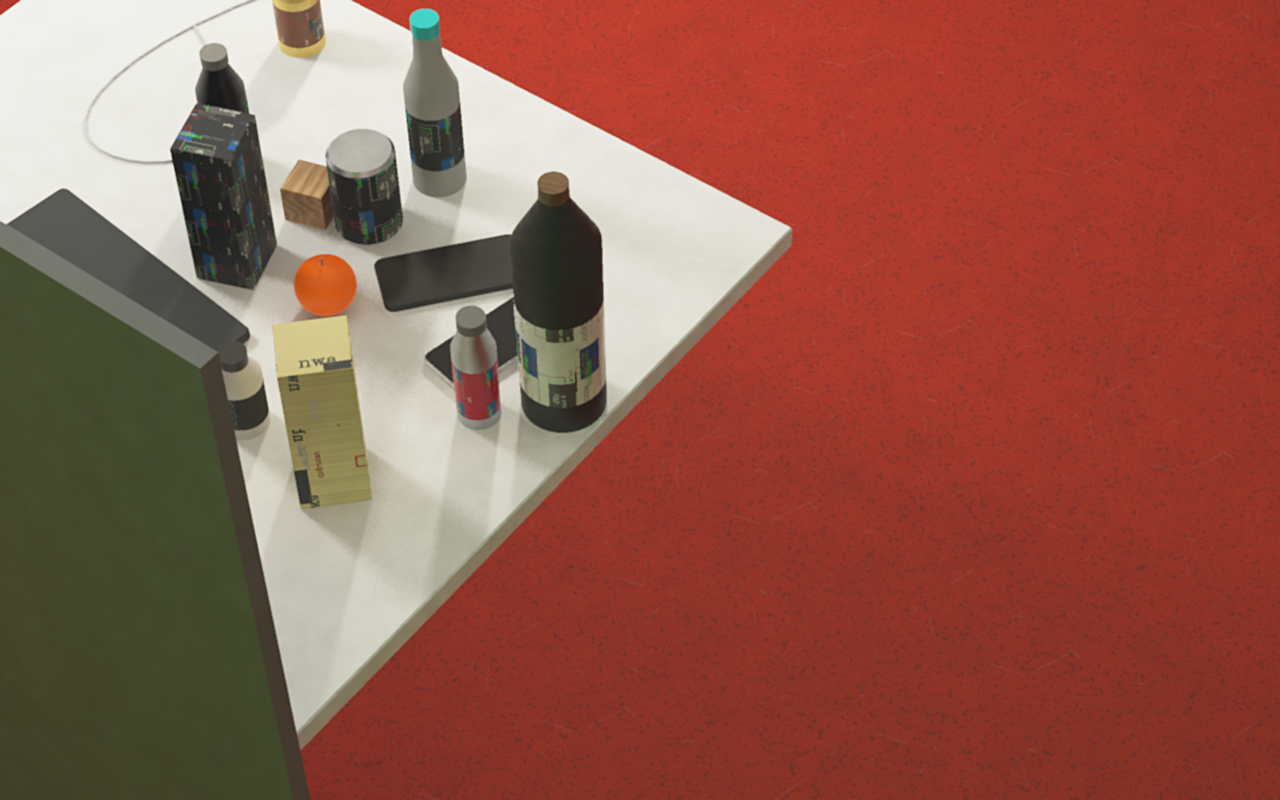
Query: Find the depth of the bottle seen at (244, 391). [m] Answer in a sentence.
Result: The depth is 2.49 m.
Query: I want to know how far the box seen at (224, 195) is from the camera. [m] Answer in a sentence.
Result: The depth is 2.57 m.
Query: How far from the camera would you say the can seen at (364, 186) is (m)? Tell me briefly.
Result: Around 2.65 m.
Query: What's the z-distance of point (46, 137) from the camera (m)? Tell me briefly.
Result: Somewhere near 2.83 m.
Query: What's the camera's distance to point (1110, 140) (m)? Tell me briefly.
Result: Depth: 3.68 m.
Query: Distance of point (504, 273) from the lens (m)? Tell me briefly.
Result: Estimated at 2.68 m.
Query: Give me the depth of point (66, 216). [m] Tell me briefly.
Result: Depth: 2.73 m.
Query: How far does point (324, 607) lie from the point of view of this shot (m)? Tell me briefly.
Result: Looks like 2.41 m.
